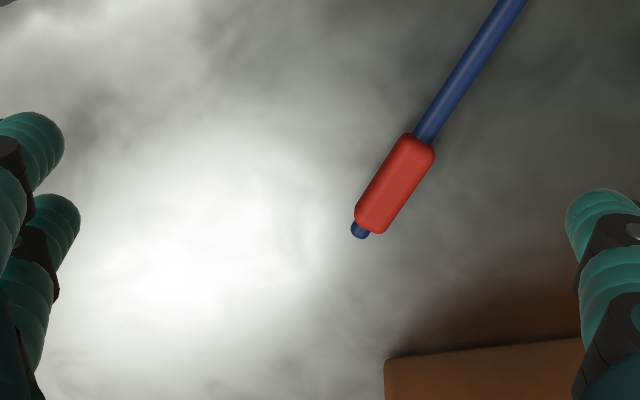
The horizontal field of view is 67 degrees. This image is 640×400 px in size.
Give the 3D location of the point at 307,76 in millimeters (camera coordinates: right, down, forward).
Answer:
(-6, -57, 221)

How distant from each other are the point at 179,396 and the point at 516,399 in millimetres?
205

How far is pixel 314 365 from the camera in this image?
0.960 ft

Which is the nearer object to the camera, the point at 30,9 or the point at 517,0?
the point at 517,0

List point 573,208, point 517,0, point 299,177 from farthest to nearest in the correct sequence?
point 299,177 → point 517,0 → point 573,208

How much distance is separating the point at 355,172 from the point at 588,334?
157 millimetres

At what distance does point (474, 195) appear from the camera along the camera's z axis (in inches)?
9.40

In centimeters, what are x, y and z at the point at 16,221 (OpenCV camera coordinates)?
(-5.6, 0.4, 8.9)

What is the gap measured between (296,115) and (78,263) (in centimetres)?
15.5

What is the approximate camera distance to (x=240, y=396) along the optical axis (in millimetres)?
308

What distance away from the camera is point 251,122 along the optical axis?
0.763ft

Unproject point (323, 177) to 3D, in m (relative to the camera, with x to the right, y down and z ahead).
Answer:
(0.002, -0.011, 0.241)

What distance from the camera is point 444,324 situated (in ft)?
0.89

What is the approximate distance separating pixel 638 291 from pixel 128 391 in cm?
31.2

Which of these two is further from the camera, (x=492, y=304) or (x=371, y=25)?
(x=492, y=304)

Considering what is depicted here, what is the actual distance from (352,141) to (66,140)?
145mm

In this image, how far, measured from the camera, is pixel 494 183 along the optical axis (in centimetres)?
23.5

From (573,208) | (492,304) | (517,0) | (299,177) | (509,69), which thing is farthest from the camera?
(492,304)

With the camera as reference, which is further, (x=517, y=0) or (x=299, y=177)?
(x=299, y=177)

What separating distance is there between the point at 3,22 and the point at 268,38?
0.12m

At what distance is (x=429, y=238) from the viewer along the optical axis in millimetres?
251

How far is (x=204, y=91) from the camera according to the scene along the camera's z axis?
22.8 cm

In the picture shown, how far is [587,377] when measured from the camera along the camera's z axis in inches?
3.29
